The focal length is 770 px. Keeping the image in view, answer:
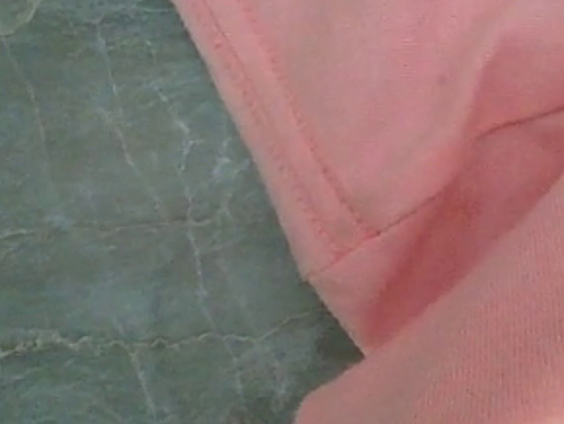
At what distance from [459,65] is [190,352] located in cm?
7.4

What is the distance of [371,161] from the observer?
0.140 m

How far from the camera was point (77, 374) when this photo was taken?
153 millimetres

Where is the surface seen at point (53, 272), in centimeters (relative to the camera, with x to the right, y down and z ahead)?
(-4.4, 1.2, 15.5)

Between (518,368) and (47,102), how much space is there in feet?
0.347

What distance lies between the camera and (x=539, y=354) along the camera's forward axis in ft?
0.324

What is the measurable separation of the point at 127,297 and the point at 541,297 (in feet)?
0.273

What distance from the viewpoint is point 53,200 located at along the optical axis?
0.513ft

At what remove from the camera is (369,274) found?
14.1 centimetres

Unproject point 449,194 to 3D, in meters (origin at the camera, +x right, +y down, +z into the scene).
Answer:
(0.031, -0.003, 0.139)

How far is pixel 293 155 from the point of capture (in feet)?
0.471

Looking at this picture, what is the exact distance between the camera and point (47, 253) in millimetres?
156

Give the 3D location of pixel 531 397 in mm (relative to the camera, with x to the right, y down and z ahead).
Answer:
(33, 24, 97)

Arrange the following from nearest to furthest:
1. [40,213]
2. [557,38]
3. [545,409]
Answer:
[545,409] → [557,38] → [40,213]

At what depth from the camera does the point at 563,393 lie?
0.098m

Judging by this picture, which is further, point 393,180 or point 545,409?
point 393,180

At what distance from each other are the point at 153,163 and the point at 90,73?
0.021 metres

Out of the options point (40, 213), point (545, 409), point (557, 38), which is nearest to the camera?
point (545, 409)

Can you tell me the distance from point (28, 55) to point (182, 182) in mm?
39

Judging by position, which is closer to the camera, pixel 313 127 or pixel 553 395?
pixel 553 395

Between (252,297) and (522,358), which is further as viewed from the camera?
(252,297)

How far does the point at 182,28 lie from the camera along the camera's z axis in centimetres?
15.6
